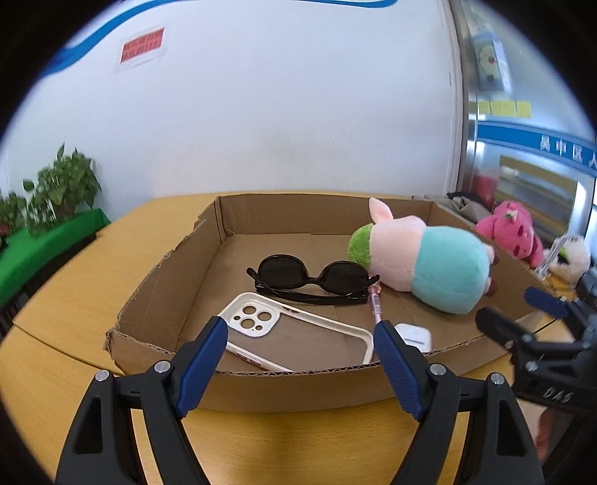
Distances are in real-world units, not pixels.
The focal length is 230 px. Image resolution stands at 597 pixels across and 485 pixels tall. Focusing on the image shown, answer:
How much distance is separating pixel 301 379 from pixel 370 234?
210mm

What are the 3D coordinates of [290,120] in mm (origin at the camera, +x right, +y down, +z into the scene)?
(-36, -510, 736)

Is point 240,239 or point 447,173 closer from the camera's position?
point 240,239

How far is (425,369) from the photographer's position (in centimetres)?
7.1

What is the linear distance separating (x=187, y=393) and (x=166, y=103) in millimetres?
1005

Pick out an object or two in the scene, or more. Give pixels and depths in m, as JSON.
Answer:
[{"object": "pink pen", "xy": [375, 302], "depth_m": 0.250}, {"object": "white earbud case", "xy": [414, 336], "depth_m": 0.190}, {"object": "shallow cardboard box", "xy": [299, 388], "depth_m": 0.116}, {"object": "white phone case", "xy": [254, 317], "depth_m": 0.231}]

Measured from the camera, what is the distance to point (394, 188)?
0.89 m

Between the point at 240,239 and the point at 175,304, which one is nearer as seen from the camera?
the point at 175,304

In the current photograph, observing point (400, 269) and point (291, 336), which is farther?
point (400, 269)

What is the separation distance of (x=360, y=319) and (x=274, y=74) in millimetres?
858

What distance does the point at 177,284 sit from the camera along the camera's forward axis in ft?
0.72

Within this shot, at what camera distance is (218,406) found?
135mm

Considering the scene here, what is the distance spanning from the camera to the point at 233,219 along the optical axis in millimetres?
413

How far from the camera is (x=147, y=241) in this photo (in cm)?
41.7

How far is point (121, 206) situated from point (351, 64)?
3.809 ft

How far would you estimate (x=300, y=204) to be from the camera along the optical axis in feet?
1.36

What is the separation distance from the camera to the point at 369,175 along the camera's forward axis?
2.819 feet

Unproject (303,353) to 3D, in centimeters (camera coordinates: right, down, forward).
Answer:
(0.3, 8.6, 19.6)
